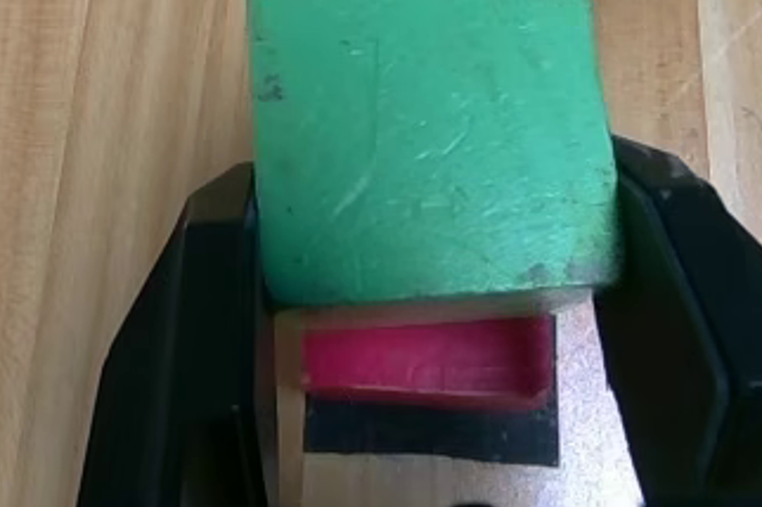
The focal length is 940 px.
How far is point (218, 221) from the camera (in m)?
0.108
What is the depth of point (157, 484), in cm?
7.7
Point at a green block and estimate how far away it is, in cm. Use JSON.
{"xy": [434, 164], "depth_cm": 10.9}
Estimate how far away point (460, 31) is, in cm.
11.4
